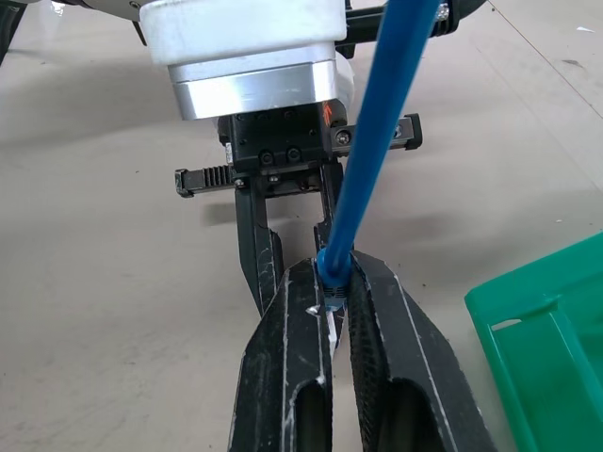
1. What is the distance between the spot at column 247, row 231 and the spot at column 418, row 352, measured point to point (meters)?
about 0.099 meters
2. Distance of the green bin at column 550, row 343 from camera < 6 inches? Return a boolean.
true
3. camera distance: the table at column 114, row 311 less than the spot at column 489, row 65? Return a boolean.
true
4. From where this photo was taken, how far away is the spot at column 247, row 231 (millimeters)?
about 150 millimeters
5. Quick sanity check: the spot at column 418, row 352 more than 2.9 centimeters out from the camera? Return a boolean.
true
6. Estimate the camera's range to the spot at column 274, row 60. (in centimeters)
about 8.8 centimeters
